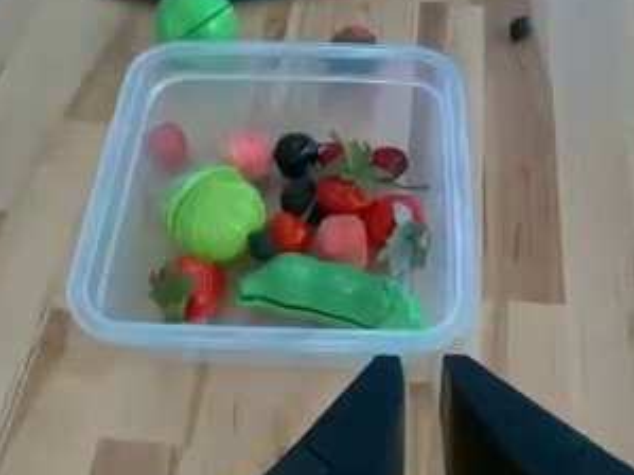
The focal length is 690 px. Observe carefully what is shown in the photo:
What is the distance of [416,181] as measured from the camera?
1.284ft

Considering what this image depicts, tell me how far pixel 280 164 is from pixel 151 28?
16.1cm

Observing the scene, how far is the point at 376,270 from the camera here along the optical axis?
1.136 ft

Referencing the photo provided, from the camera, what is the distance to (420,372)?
0.330 metres

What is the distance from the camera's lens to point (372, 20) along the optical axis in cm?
46.7

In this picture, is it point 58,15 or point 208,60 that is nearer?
point 208,60

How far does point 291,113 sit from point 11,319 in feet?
0.634

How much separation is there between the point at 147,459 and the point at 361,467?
272 mm

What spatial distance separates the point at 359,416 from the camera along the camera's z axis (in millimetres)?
81

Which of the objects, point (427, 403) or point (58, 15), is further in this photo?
point (58, 15)

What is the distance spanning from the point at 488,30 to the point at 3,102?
31.3 centimetres

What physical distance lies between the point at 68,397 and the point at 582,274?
26.5 centimetres

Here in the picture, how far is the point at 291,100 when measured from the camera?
43.1 centimetres

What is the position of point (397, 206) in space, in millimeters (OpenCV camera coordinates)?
(41, -15, 346)

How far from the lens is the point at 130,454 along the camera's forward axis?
1.040 ft

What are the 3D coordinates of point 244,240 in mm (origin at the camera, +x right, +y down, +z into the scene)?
(-35, 2, 346)

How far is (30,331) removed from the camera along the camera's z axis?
13.92 inches

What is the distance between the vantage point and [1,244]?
0.384m

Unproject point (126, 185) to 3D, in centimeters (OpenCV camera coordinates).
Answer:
(-10.3, -2.8, 38.4)

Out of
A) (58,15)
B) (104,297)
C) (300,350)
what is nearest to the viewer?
(300,350)

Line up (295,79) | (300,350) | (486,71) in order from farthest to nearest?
1. (486,71)
2. (295,79)
3. (300,350)

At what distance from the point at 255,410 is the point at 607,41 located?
0.330 metres

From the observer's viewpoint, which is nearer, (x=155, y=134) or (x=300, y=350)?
(x=300, y=350)
